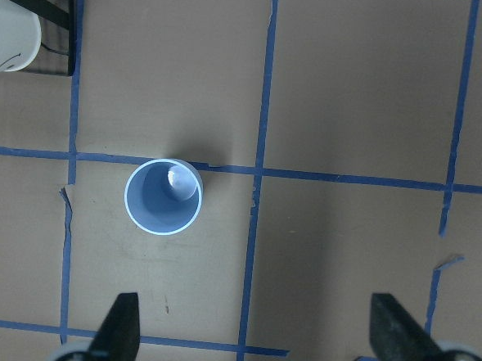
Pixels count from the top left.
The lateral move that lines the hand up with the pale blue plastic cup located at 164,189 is 0.088 m to the left.
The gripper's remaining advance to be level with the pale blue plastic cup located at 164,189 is 0.324 m.
